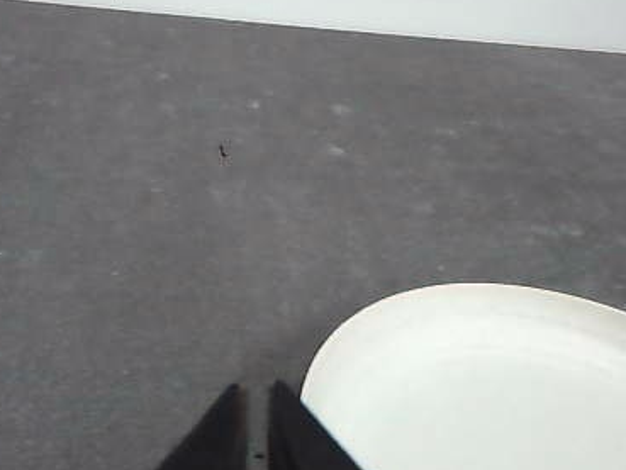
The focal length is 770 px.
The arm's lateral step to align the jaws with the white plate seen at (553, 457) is 110 mm to the right.
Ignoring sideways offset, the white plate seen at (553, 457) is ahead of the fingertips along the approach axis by 138 mm.
